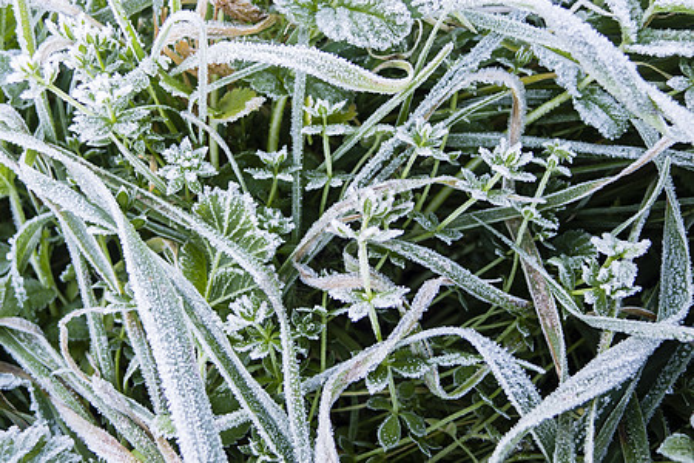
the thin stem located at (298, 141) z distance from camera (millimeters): 326
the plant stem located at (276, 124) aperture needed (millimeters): 4
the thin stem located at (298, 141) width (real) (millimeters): 4
